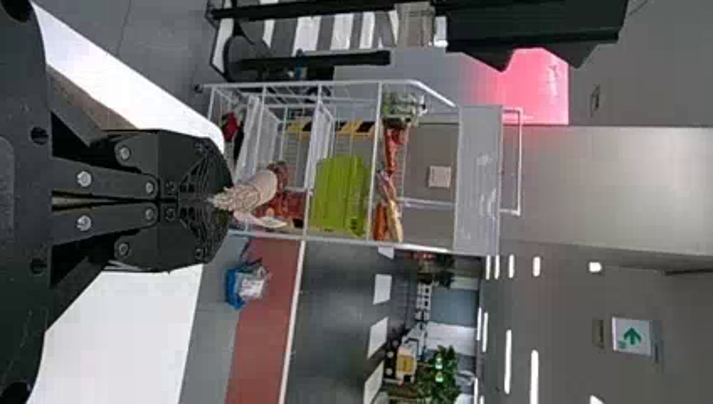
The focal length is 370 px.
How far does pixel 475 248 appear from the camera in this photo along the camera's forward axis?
1.602 metres

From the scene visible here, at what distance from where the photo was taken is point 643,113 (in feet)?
9.650

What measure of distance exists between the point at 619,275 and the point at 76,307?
12.291 feet

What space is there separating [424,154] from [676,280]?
1.848m

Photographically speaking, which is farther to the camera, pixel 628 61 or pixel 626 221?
pixel 628 61

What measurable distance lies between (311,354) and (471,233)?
268.7cm

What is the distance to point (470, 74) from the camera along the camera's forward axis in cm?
227.7

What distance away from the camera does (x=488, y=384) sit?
988.5cm

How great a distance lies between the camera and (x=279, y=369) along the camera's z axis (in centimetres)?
293.0

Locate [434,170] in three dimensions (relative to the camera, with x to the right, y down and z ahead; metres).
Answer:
(0.461, -0.174, 2.155)

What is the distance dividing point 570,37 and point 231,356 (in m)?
2.445

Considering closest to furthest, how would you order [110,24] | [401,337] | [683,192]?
[110,24] → [683,192] → [401,337]

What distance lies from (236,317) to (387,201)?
135.8 cm

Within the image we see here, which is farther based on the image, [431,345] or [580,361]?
[431,345]

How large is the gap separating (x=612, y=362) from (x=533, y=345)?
2.837 meters

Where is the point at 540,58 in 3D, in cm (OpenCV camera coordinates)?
(110.9, -85.8, 218.0)

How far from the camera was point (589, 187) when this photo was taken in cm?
194.0

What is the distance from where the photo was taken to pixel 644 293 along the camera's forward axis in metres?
2.690

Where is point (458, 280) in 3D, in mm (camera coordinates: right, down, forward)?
(3996, 3142, 14314)

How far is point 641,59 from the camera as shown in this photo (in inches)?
119.53

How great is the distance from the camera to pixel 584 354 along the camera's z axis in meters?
3.738

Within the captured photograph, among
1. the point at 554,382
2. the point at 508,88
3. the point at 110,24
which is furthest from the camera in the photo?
the point at 554,382
